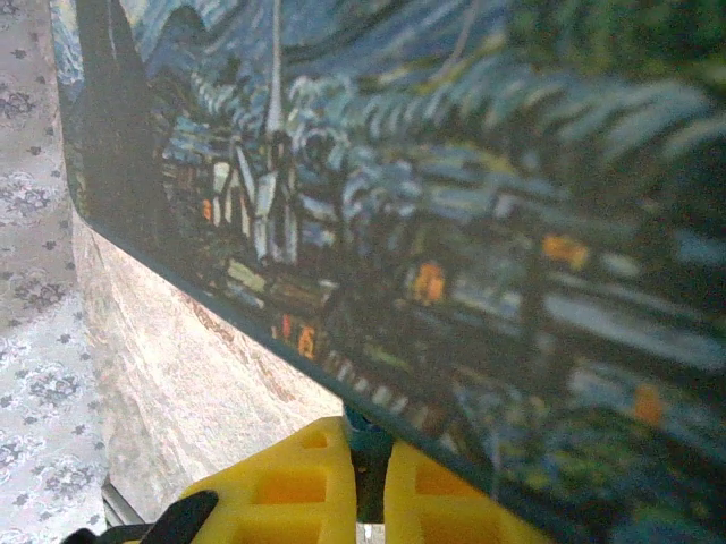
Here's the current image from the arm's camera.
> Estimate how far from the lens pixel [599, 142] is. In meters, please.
approximately 0.036 m
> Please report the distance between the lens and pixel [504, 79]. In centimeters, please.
approximately 3.9 cm
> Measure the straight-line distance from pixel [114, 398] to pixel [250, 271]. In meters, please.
approximately 0.455 m
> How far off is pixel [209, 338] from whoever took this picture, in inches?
approximately 9.8 in
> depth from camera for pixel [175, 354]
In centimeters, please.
approximately 29.3 cm
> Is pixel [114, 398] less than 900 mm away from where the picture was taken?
yep
